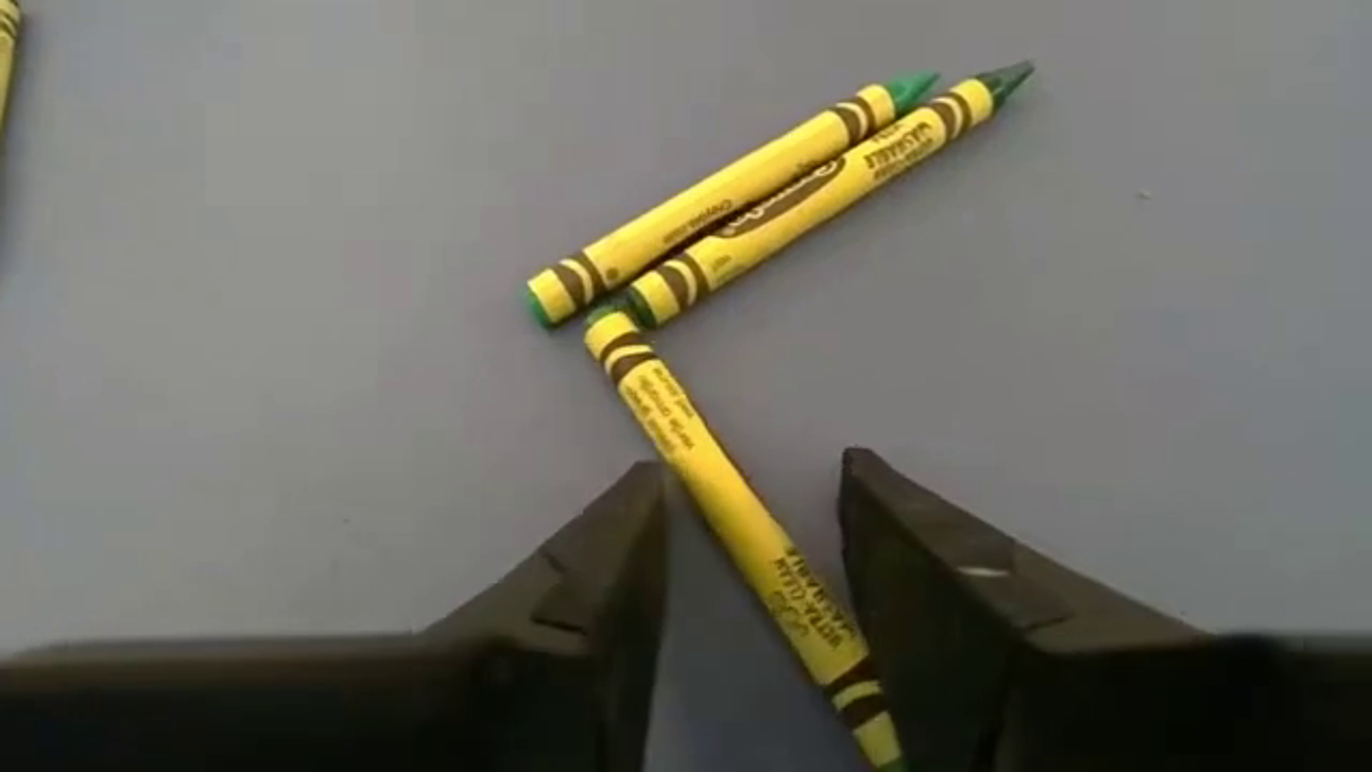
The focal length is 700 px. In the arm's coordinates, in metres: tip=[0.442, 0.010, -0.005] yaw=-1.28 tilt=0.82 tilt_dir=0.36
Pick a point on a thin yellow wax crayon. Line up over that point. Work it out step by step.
Thin yellow wax crayon: pixel (719, 505)
Where the gripper would land: (754, 501)
Error right in the picture: about -0.006 m
Error up in the picture: about -0.002 m
Picture right, in the arm's axes = (cos(yaw), sin(yaw)) = (cos(-1.28), sin(-1.28)) = (0.287, -0.958)
Picture up, in the arm's axes = (-sin(yaw), cos(yaw)) = (0.958, 0.287)
Move = error right * picture right + error up * picture up = -0.006 * (0.287, -0.958) + (-0.002) * (0.958, 0.287) = (-0.004, 0.005) m
New position = tip + move = (0.442, 0.010) + (-0.004, 0.005) = (0.438, 0.015) m
Distance to move = sqrt((-0.004)^2 + 0.005^2) = 0.006 m
Already lined up (within 0.02 m)? 0.006 < 0.02, so yes
